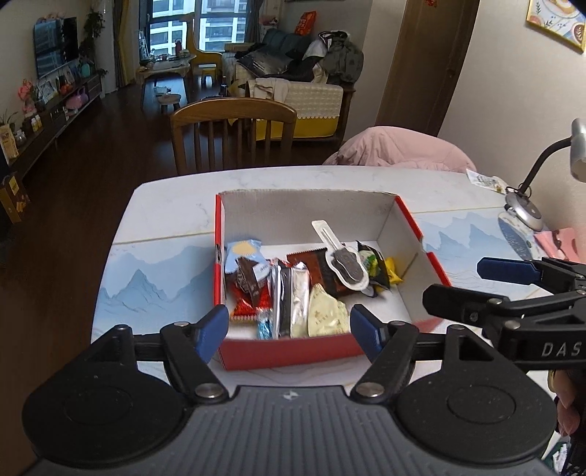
**Distance of the surface at [179, 227] from the lens? Reply in plain English.**
45.2 cm from the camera.

**What's the depth to the surface at [468, 248]? Reply in plain English.**
Its depth is about 51.2 cm.

**Which object, the surface at [117, 423] or the surface at [69, 222], has more distance to the camera? Reply in plain English.**
The surface at [69, 222] is the farther one.

